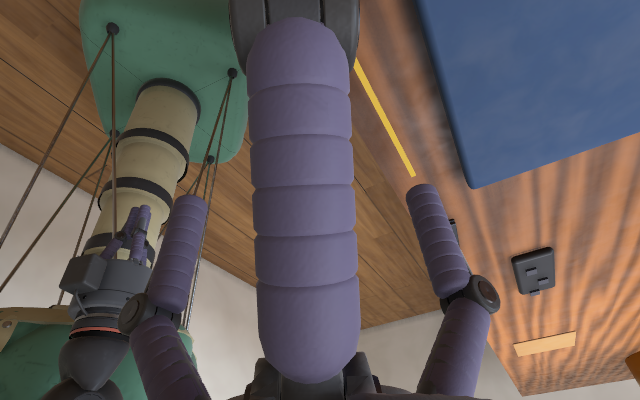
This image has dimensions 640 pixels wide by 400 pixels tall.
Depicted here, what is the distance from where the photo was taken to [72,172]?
4.796ft

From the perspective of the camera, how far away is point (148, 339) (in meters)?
0.106

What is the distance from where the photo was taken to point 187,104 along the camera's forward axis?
0.955m

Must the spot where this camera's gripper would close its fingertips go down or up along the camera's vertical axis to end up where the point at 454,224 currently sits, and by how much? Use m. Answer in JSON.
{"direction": "down", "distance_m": 0.062}

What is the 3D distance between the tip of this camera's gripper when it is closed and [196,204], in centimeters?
5.2

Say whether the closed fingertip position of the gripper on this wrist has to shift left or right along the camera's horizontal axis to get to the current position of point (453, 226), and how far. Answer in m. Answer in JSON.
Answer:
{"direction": "right", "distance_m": 0.233}

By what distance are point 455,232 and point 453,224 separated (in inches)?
1.06

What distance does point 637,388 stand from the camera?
216.9cm

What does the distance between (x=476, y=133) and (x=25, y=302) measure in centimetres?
151.1

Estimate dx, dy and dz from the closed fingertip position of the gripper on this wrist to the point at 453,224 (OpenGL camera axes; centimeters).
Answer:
(23.1, -6.2, -45.4)

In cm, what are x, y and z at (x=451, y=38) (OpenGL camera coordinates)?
(12.0, 14.7, -31.5)

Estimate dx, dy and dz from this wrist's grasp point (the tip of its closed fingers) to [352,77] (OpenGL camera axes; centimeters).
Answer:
(4.1, 11.1, -24.1)

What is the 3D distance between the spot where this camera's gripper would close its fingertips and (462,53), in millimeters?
269

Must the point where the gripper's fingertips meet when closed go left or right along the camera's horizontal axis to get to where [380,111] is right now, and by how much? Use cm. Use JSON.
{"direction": "right", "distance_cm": 7.0}

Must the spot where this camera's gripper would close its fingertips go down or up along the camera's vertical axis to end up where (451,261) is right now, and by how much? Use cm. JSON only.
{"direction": "down", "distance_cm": 4.2}

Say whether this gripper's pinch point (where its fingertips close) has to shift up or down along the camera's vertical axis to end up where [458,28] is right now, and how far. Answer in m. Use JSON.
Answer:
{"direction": "up", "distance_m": 0.132}

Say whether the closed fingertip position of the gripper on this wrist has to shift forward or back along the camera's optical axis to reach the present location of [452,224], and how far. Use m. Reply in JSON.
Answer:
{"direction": "forward", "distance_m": 0.454}

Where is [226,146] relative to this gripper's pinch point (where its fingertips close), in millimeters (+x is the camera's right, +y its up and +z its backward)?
(-306, 158, -1028)

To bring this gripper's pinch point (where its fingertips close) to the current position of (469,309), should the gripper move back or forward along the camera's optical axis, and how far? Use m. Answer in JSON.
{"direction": "back", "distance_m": 0.018}
